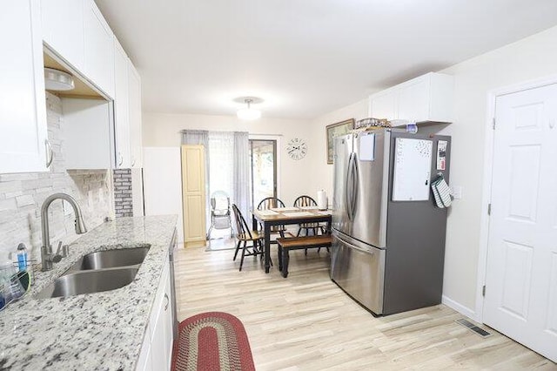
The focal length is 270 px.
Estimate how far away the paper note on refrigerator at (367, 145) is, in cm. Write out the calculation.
Edges: (367, 134), (365, 161)
True span ≈ 26.2 cm
Span in pixels = √((367 - 365)² + (161 - 134)²) = 27 px
Distance from the camera = focal length × true span / span in pixels = 270 × 26.2 / 27 = 262.0 cm
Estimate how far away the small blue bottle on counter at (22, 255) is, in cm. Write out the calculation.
Edges: (21, 243), (21, 272)
True span ≈ 12.5 cm
Span in pixels = 272 - 243 = 29 px
Distance from the camera = focal length × true span / span in pixels = 270 × 12.5 / 29 = 116.4 cm
